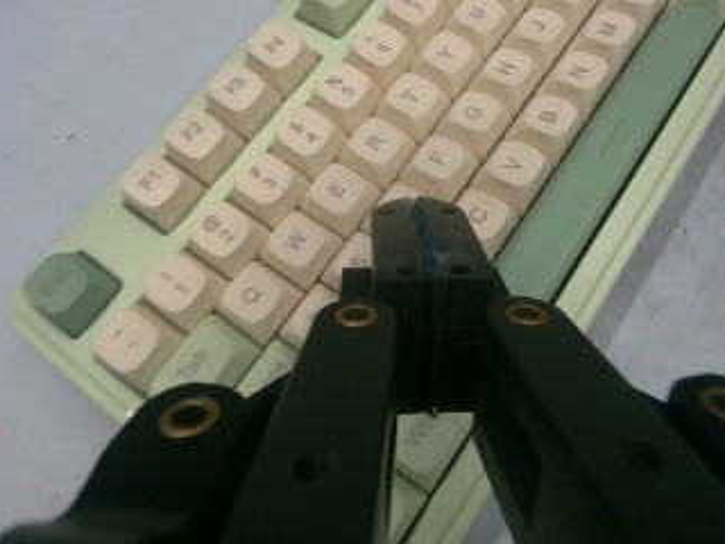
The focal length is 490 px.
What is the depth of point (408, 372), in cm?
8.7
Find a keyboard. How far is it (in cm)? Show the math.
Pixel: (519, 107)
Edges: (61, 239), (718, 104)
Size in the image = sqrt((718 - 61)^2 + (239 - 104)^2) = 671 px
Real size ≈ 20.2 cm
Distance from the camera = focal length * real size / size in the image = 490 * 20.2 / 671 = 14.8 cm
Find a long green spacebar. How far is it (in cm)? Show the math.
Pixel: (535, 261)
Edges: (588, 126), (639, 160)
Size in the image = sqrt((639 - 588)^2 + (160 - 126)^2) = 61 px
Real size ≈ 1.7 cm
Distance from the camera = focal length * real size / size in the image = 490 * 1.7 / 61 = 13.7 cm
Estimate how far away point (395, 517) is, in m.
0.111
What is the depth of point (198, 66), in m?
0.208
